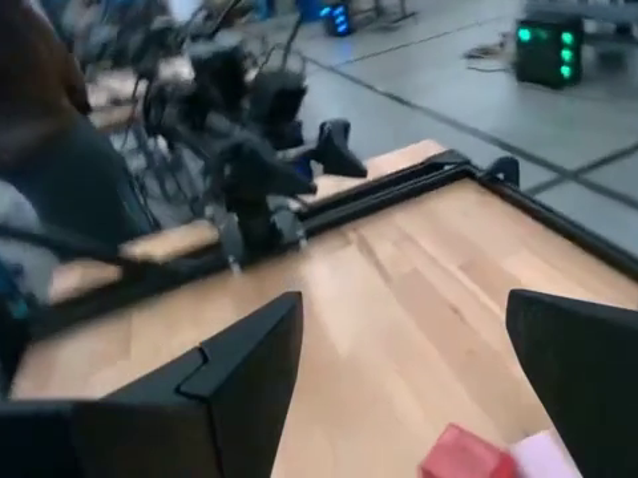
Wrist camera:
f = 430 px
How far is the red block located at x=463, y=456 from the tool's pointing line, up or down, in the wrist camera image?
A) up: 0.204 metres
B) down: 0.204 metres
B)
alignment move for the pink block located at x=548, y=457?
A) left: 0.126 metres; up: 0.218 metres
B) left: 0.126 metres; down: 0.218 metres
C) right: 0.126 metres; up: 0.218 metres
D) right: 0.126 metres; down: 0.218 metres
D)
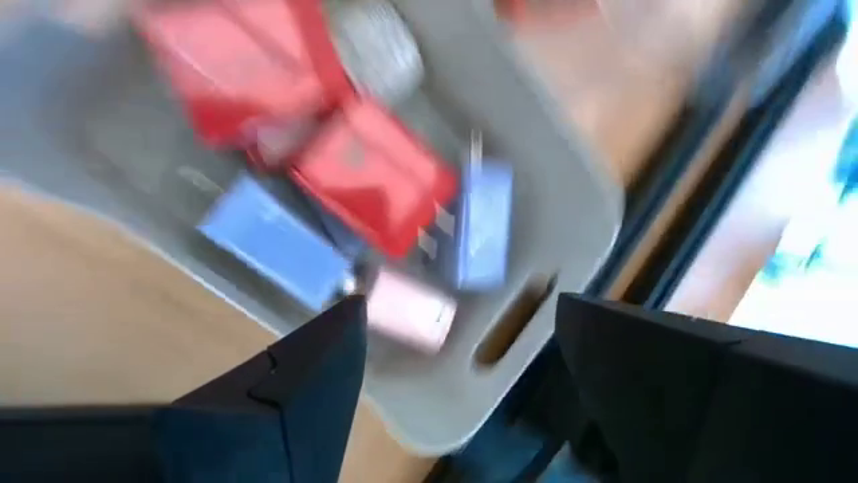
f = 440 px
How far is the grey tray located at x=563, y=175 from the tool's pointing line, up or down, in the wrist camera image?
up: 0.014 metres
